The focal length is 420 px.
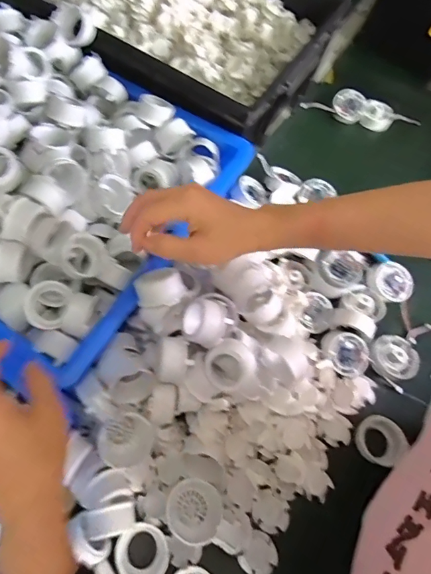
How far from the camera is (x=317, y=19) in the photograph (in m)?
0.71

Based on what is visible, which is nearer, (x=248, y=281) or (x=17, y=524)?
(x=17, y=524)

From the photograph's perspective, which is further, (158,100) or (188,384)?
(158,100)

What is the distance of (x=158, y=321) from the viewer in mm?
468

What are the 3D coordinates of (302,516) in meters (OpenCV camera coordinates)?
(0.114, 0.323, 0.663)

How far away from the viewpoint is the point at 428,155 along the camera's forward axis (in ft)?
2.72

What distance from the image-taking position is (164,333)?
1.563 ft

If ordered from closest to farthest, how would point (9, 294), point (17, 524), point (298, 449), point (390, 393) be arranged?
point (17, 524) → point (9, 294) → point (298, 449) → point (390, 393)

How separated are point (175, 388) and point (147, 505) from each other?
137 mm

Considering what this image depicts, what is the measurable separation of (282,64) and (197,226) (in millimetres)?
469

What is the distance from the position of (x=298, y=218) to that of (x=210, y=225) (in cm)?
7.7

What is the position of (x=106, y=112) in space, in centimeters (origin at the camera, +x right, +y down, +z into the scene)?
(-17.2, -27.1, 60.3)

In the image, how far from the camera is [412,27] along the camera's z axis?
827 mm

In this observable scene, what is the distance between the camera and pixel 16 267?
17.98 inches

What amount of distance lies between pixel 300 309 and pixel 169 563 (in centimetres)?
32.7

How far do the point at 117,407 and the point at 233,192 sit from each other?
1.162ft

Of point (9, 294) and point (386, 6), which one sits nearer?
point (9, 294)

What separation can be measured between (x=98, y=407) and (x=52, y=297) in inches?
5.53

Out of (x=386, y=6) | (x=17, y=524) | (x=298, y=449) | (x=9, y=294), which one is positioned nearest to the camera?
(x=17, y=524)

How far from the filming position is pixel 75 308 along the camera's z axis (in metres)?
0.47

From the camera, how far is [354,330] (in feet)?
1.93

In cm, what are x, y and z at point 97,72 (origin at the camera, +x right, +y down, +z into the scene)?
(-17.6, -31.8, 56.6)

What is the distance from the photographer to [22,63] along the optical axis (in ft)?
1.65
